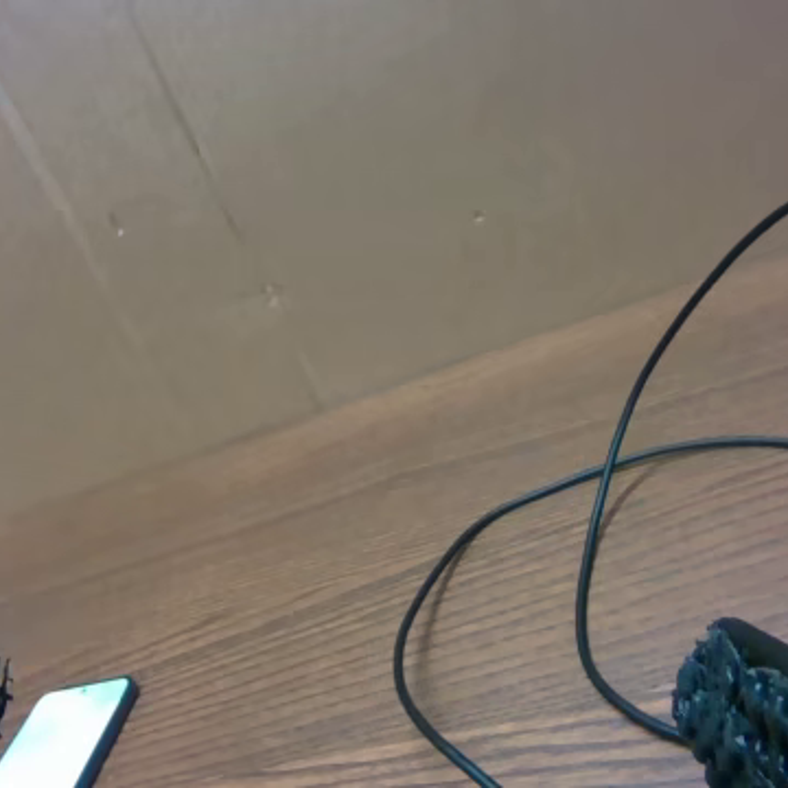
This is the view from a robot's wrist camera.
Q1. Would cropping away the left half of the photo leave the phone at column 60, row 747 in it?
a) no
b) yes
A1. a

Q2. To bring the phone at column 60, row 747 to the middle of the view, should the image content be dragged right or left?
a) left
b) right
A2. b

